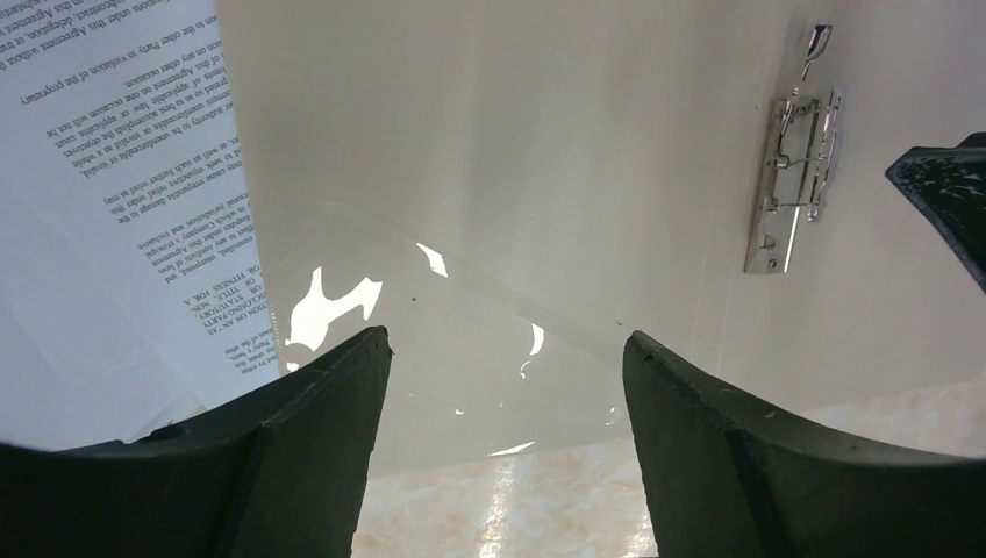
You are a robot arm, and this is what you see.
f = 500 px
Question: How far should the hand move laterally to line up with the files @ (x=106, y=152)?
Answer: Roughly 16.2 centimetres left.

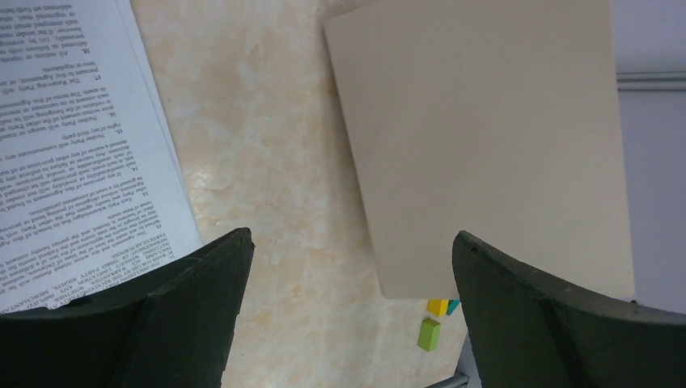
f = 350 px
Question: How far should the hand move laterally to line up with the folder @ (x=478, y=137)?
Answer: Roughly 11.7 centimetres right.

